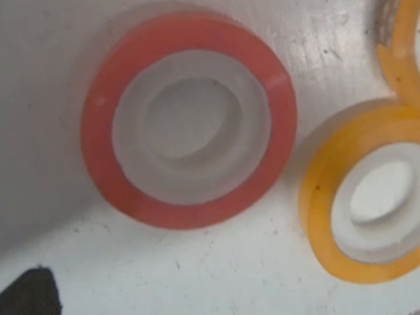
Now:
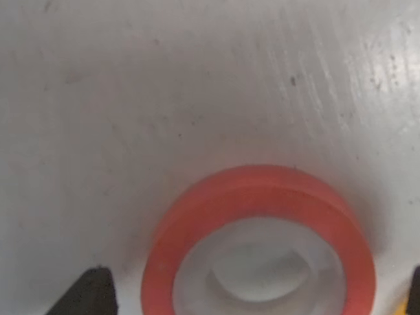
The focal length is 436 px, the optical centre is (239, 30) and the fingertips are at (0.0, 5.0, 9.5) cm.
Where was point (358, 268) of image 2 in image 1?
[282, 100]
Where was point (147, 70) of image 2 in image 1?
out of view
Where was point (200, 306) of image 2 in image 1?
[139, 147]
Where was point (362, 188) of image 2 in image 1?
[283, 33]
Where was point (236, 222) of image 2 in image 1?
[172, 56]
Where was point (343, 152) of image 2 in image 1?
[268, 0]
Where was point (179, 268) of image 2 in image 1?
[118, 104]
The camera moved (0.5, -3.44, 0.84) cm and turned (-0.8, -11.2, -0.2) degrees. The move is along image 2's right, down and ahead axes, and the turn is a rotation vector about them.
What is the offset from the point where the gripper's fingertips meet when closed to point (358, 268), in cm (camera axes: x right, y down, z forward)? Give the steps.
In image 1: (282, 100)
Lens distortion: small
With the camera's turn undone = (282, 100) rotated by (0.8, 11.2, 0.2) degrees = (370, 97)
Disparity in y = 97 − 268 = -171 px
Pixels from centre = 97 − 30 = 67 px
Depth = (focal length × move down − pixels from centre × move ahead) ÷ disparity = (436 × (-3.44) − 67 × 0.84) ÷ (-171) = (-1499.84 − 56.28) ÷ (-171) = -1556.12 ÷ (-171) = 9.1 cm
Right of the camera ≈ 2.5 cm
Down from the camera ≈ 4.6 cm
Offset = (right, down, depth) − fingertips = (2.5, 4.6, 9.1) − (0.0, 5.0, 9.5) = (2.5, -0.4, -0.4) cm
Between the fingers? maybe
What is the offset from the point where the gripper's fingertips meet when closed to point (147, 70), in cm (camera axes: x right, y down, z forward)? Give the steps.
In image 1: out of view, so can't triangulate
Depth by eye ≈ 9.2 cm
Right of the camera = (x − centre x) × depth ÷ focal length = (147 − 239) × 9.2 ÷ 436 = -1.9 cm
Down from the camera = (y − centre y) × depth ÷ focal length = (70 − 30) × 9.2 ÷ 436 = 0.8 cm
Offset = (right, down, depth) − fingertips = (-1.9, 0.8, 9.2) − (0.0, 5.0, 9.5) = (-1.9, -4.2, -0.3) cm
Between the fingers? no
